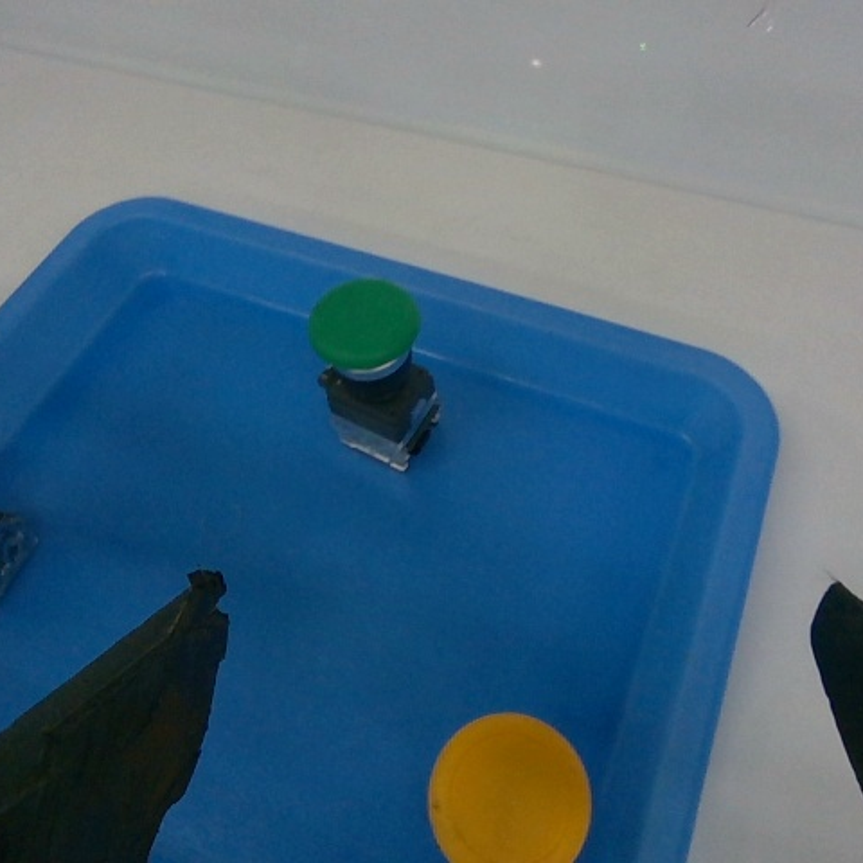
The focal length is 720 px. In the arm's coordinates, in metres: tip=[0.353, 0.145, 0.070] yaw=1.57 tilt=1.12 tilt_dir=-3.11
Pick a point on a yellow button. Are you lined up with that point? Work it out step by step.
Yellow button: pixel (509, 788)
Spot straight below the gripper: (515, 746)
Error right in the picture ≈ -0.001 m
Error up in the picture ≈ -0.009 m
Picture right, in the arm's axes = (cos(yaw), sin(yaw)) = (cos(1.57), sin(1.57)) = (0.001, 1.000)
Picture up, in the arm's axes = (-sin(yaw), cos(yaw)) = (-1.000, 0.001)
Move = error right × picture right + error up × picture up = -0.001 × (0.001, 1.000) + (-0.009) × (-1.000, 0.001) = (0.009, -0.001) m
Goal = tip + move = (0.353, 0.145) + (0.009, -0.001) = (0.362, 0.144) m
Distance to move = √(0.009² + (-0.001)²) = 0.009 m
Lined up (within 0.02 m)? 0.009 < 0.02, so yes
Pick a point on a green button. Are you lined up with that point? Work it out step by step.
Green button: pixel (364, 324)
Spot straight below the gripper: (515, 746)
Error right in the picture ≈ -0.047 m
Error up in the picture ≈ 0.134 m
Picture right, in the arm's axes = (cos(yaw), sin(yaw)) = (cos(1.57), sin(1.57)) = (0.001, 1.000)
Picture up, in the arm's axes = (-sin(yaw), cos(yaw)) = (-1.000, 0.001)
Move = error right × picture right + error up × picture up = -0.047 × (0.001, 1.000) + 0.134 × (-1.000, 0.001) = (-0.134, -0.047) m
Goal = tip + move = (0.353, 0.145) + (-0.134, -0.047) = (0.219, 0.098) m
Distance to move = √((-0.134)² + (-0.047)²) = 0.142 m
Lined up (within 0.02 m)? 0.142 ≥ 0.02, so no
